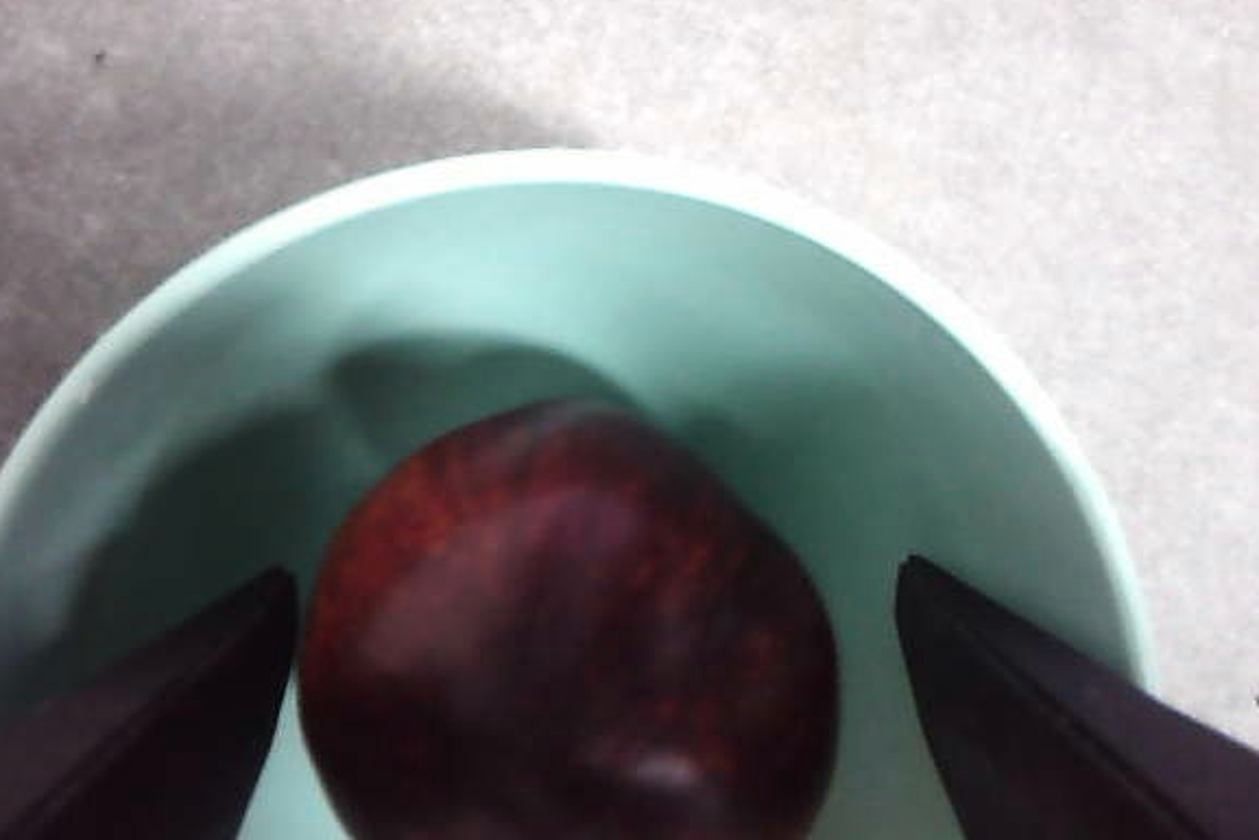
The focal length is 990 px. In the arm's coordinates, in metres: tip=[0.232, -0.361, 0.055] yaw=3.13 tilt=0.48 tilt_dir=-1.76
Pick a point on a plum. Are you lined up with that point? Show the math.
Plum: pixel (568, 642)
Where the gripper would land: (609, 591)
Offset right in the picture ≈ -0.006 m
Offset up in the picture ≈ -0.001 m
Picture right, in the arm's axes = (cos(yaw), sin(yaw)) = (cos(3.13), sin(3.13)) = (-1.000, 0.012)
Picture up, in the arm's axes = (-sin(yaw), cos(yaw)) = (-0.012, -1.000)
Move = offset right × picture right + offset up × picture up = -0.006 × (-1.000, 0.012) + (-0.001) × (-0.012, -1.000) = (0.006, 0.001) m
New position = tip + move = (0.232, -0.361) + (0.006, 0.001) = (0.238, -0.360) m
Length of the move = √(0.006² + 0.001²) = 0.006 m
Lined up (within 0.02 m)? 0.006 < 0.02, so yes
